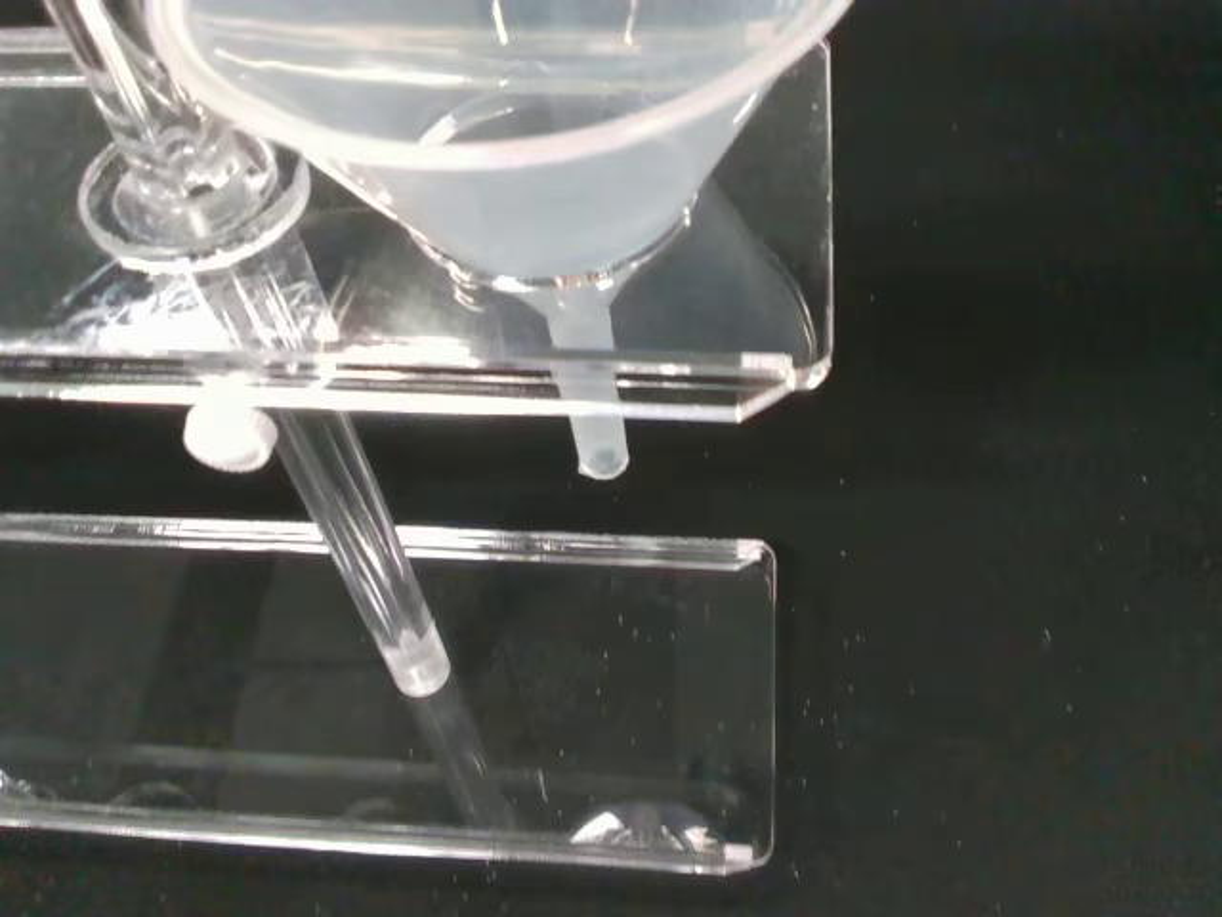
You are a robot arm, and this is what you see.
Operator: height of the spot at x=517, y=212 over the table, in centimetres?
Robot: 21.0 cm
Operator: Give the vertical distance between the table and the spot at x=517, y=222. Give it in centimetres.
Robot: 20.7 cm
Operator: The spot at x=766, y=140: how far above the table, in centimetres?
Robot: 18.8 cm
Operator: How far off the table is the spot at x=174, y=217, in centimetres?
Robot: 18.6 cm
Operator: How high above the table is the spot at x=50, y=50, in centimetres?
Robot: 19.0 cm
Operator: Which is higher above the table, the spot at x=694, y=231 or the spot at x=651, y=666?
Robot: the spot at x=694, y=231
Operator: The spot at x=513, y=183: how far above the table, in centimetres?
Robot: 21.7 cm
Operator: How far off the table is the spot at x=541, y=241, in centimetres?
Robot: 20.1 cm
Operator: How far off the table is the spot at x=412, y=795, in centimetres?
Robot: 0.0 cm
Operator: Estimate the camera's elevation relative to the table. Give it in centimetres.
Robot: 30.6 cm
